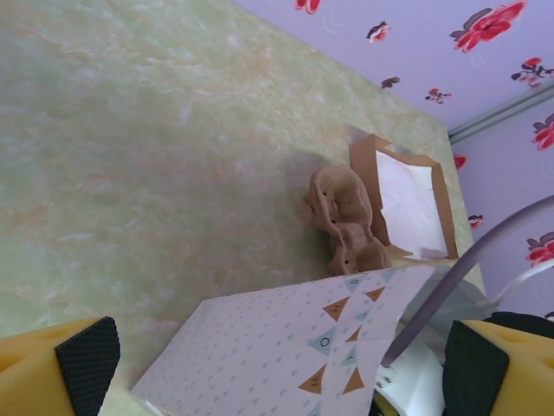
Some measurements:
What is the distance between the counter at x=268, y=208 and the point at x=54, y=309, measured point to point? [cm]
27.1
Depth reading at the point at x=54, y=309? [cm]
29.8
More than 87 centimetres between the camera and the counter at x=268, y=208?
no
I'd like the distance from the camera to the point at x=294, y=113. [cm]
56.8
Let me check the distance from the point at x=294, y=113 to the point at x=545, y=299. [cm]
67.1
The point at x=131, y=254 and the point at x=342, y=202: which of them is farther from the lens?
point at x=342, y=202
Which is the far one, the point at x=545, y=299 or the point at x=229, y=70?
point at x=545, y=299
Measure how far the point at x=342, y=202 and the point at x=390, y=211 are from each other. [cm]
12.1
